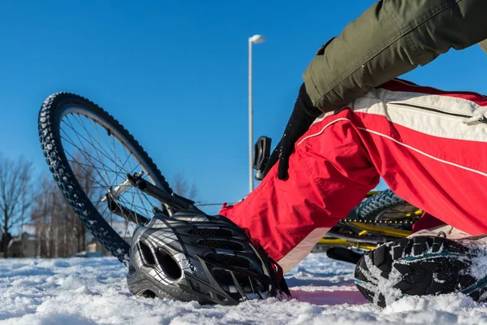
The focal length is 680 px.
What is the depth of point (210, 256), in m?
1.299
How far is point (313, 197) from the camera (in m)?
1.346
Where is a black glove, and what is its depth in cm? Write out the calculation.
Position in the image: (293, 132)
Endpoints: (265, 175), (308, 96)
Span in the image = √((308 − 265)² + (175 − 96)²) = 90 px
True span ≈ 18.5 cm
Depth = focal length × true span ÷ span in the image = 680 × 18.5 ÷ 90 = 139.8 cm
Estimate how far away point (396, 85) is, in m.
1.297
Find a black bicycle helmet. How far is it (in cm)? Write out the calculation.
Position in the image: (200, 261)
Endpoints: (130, 249), (282, 277)
Span in the image = √((282 − 130)² + (277 − 249)²) = 155 px
True span ≈ 30.0 cm
Depth = focal length × true span ÷ span in the image = 680 × 30.0 ÷ 155 = 131.6 cm
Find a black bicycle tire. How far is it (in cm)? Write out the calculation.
Position in the image: (69, 175)
Endpoints: (53, 94), (126, 265)
Span in the image = √((126 − 53)² + (265 − 94)²) = 186 px
True span ≈ 50.9 cm
Depth = focal length × true span ÷ span in the image = 680 × 50.9 ÷ 186 = 186.1 cm
